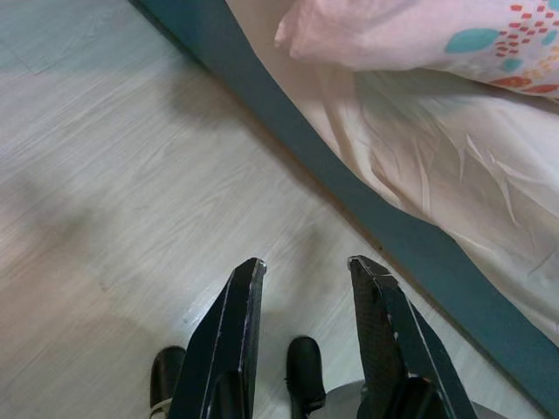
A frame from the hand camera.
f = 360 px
Check which of the point at (123, 178) and the point at (400, 114) is farther from the camera. Reply in plain English. Of the point at (123, 178) and the point at (400, 114), the more distant from the viewpoint is the point at (123, 178).
distance from camera to the point at (181, 161)? Roughly is fine. Reply in plain English. The camera is separated from the point at (181, 161) by 71 cm.
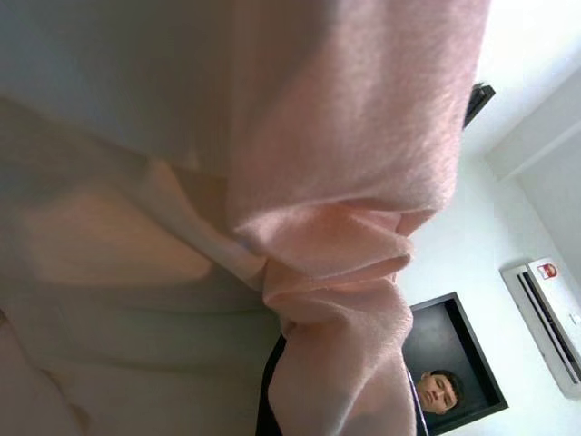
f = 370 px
distance from camera to the point at (412, 47)? Roughly is fine. Reply in plain English. The camera is separated from the point at (412, 47) by 12 cm.
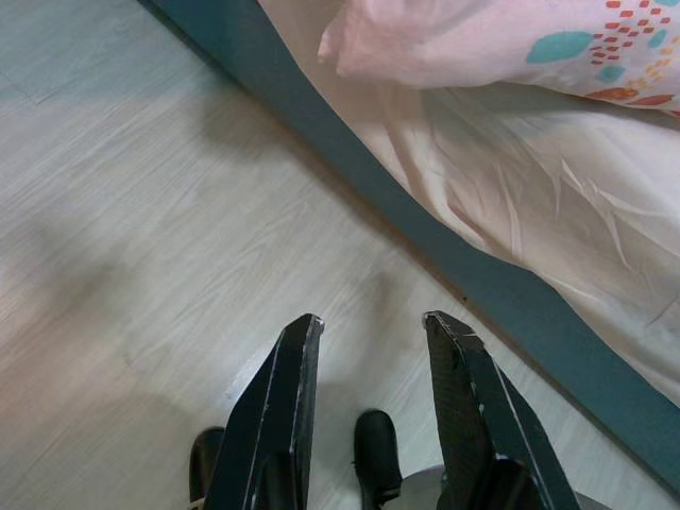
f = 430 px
distance from camera to the point at (33, 24)? Roughly is fine. Reply in plain English. The camera is separated from the point at (33, 24) by 71 cm.
